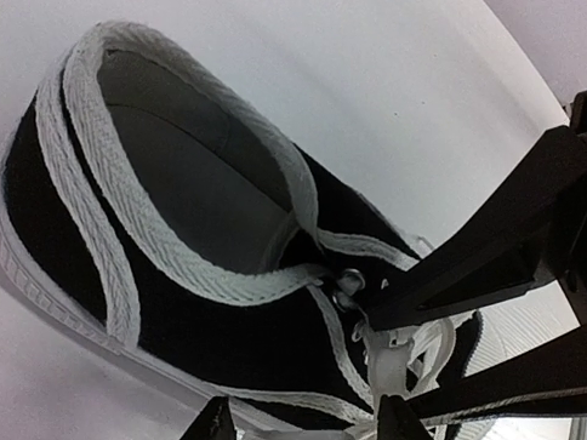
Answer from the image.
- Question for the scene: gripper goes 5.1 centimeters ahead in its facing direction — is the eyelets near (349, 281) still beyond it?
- Nope.
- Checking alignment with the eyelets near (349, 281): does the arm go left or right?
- Right.
